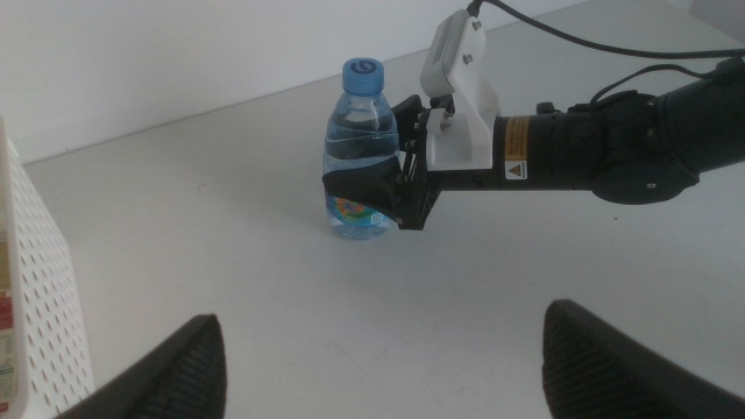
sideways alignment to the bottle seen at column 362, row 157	left: 1 cm
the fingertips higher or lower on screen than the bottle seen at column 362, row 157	lower
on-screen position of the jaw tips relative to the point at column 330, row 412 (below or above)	above
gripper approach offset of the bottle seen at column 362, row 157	29 cm
